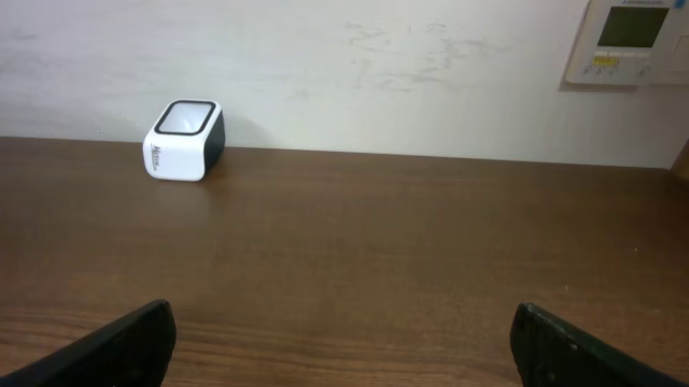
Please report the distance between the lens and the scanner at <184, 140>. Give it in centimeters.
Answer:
49.4 cm
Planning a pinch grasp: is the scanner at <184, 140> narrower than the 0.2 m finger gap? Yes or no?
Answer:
yes
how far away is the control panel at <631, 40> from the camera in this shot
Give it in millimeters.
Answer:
525 mm
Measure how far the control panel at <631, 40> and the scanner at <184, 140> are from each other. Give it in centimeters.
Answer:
68.2 cm
